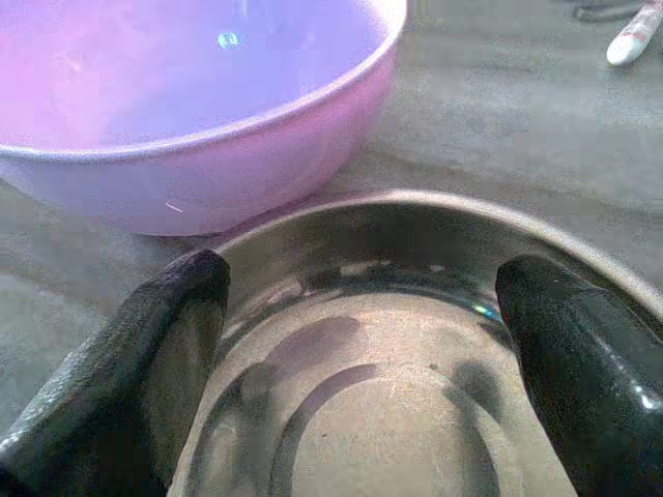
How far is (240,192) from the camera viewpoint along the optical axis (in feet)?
0.356

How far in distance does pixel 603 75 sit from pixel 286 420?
0.711 feet

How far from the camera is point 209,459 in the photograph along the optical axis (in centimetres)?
10.6

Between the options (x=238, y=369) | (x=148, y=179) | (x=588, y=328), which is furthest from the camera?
(x=238, y=369)

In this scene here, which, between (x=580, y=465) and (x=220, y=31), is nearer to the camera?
(x=580, y=465)

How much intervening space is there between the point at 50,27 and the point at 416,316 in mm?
171

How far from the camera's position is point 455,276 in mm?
125

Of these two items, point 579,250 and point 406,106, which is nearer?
point 579,250

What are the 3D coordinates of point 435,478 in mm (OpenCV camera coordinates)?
(25, 55, 99)

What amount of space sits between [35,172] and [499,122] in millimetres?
173

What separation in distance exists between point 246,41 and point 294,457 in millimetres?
163

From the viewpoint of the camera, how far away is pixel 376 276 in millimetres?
131

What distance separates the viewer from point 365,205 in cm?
12.5

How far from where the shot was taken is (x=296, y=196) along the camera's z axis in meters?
0.126

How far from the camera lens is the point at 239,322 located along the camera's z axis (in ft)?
0.423

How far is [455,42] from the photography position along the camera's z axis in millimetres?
232

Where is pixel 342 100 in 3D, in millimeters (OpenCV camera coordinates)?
(3, -37, 108)

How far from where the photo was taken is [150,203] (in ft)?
0.343

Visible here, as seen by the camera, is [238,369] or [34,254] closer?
[238,369]

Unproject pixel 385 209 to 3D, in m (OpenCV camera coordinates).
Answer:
(0.017, -0.011, 0.125)

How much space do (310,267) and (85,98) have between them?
0.117 metres

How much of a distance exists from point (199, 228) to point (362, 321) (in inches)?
2.17

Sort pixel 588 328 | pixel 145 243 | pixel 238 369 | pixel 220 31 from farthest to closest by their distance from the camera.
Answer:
pixel 220 31 → pixel 145 243 → pixel 238 369 → pixel 588 328
